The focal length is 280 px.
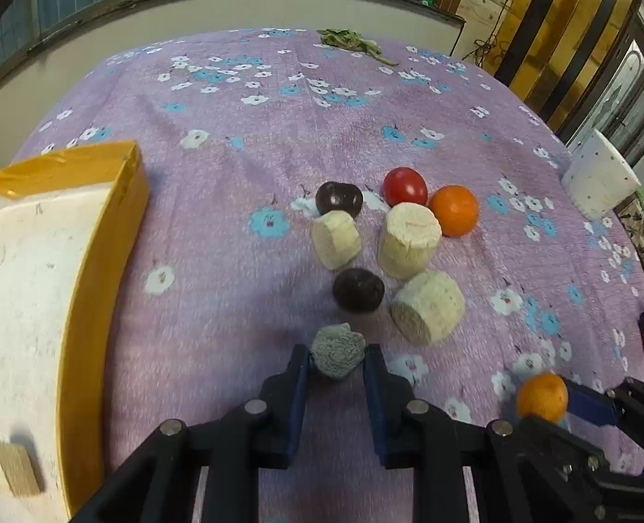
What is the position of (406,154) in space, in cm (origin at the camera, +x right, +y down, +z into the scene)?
(6.9, -9.1, 21.8)

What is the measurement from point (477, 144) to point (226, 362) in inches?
12.41

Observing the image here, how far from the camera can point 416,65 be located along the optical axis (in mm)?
392

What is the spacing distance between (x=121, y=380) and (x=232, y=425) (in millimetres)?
85

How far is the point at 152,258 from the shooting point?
5.60 inches

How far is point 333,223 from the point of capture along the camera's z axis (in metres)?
0.137

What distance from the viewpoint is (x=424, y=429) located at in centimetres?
6.4

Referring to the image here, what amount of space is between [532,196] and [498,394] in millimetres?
221

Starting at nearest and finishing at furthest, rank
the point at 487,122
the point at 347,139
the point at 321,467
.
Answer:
the point at 321,467
the point at 347,139
the point at 487,122

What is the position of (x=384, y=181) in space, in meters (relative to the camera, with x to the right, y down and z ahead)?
(0.040, -0.053, 0.176)

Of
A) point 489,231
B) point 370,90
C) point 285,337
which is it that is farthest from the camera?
point 370,90

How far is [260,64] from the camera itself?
0.299 metres

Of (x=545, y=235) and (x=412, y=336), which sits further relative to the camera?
(x=545, y=235)

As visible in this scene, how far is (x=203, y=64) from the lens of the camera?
29.0 cm

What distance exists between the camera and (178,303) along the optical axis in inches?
5.16

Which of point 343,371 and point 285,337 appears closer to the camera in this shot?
point 343,371

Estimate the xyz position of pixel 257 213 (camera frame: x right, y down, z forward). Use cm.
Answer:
(-3.9, -2.9, 16.6)

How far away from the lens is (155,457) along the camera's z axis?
5.1 centimetres

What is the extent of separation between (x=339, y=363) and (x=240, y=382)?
47 millimetres

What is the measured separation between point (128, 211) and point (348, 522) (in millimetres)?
196

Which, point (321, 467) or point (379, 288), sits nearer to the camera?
point (321, 467)

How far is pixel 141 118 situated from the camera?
0.701ft

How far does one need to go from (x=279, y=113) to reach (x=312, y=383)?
0.221m
